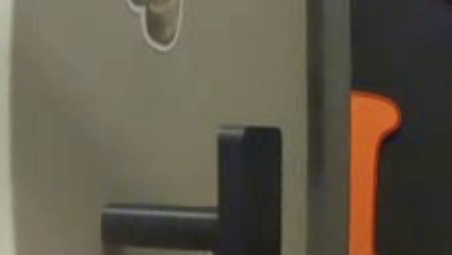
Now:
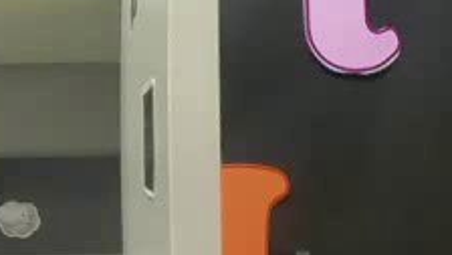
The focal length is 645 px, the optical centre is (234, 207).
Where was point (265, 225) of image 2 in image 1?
[375, 157]
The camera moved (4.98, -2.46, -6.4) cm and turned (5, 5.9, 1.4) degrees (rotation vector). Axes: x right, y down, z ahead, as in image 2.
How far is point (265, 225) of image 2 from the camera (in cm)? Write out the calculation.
In image 1: (375, 157)
Lens distortion: too large to triangulate
Estimated depth ≈ 83.8 cm
